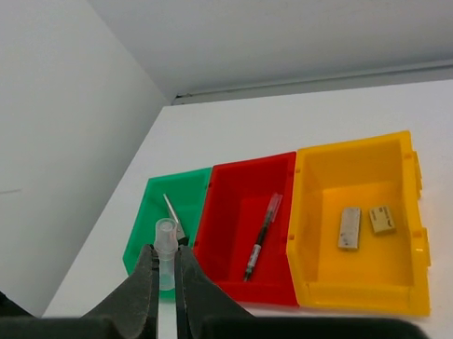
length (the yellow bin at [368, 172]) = 184 millimetres.
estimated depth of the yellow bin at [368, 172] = 437 millimetres.
